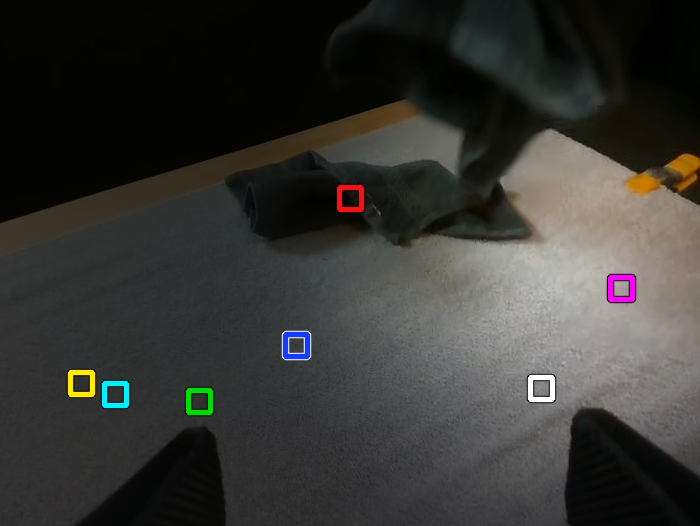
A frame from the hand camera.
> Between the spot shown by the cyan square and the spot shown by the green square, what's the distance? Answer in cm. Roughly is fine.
6 centimeters
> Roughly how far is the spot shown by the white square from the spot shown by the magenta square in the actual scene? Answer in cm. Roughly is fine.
16 centimeters
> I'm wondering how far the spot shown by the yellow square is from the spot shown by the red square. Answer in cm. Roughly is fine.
27 centimeters
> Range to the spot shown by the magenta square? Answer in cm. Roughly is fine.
60 centimeters
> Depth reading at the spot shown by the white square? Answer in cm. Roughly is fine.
49 centimeters
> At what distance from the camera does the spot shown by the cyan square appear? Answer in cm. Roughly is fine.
45 centimeters
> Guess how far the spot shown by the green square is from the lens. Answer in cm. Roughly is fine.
45 centimeters
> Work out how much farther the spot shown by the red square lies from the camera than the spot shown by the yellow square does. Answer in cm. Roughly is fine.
14 centimeters
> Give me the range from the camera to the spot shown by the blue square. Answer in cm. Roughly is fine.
49 centimeters
